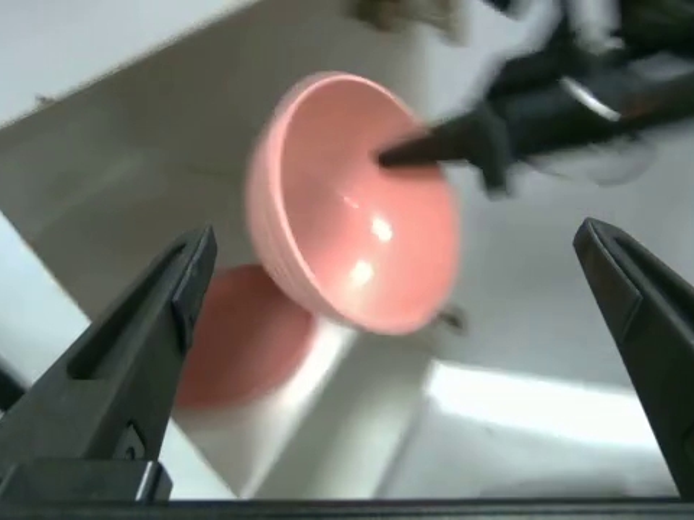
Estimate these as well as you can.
closer one? the spot at x=661, y=221 / the spot at x=117, y=49
Answer:
The spot at x=117, y=49
depth from camera for the spot at x=464, y=292
Answer:
62.6 cm
Compute the depth of the spot at x=208, y=81 in camera coordinates.
Answer:
58.8 cm
Order the spot at x=285, y=70 and the spot at x=337, y=415 by distance to the camera: which is closest?
Answer:
The spot at x=285, y=70
Straight-line distance, the spot at x=117, y=49 to the spot at x=464, y=292?
Answer:
52.2 cm
I'd like the distance from the camera to the spot at x=71, y=110.
Answer:
65.2 cm
